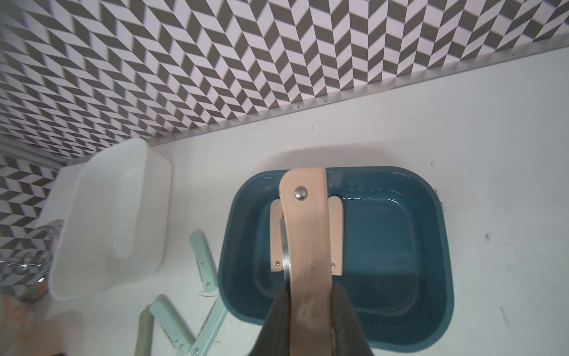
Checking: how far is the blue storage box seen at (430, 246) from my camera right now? approximately 20.6 centimetres
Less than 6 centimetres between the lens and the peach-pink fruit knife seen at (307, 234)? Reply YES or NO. NO
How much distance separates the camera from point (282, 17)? approximately 26.7 centimetres
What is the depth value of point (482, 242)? approximately 23.1 centimetres
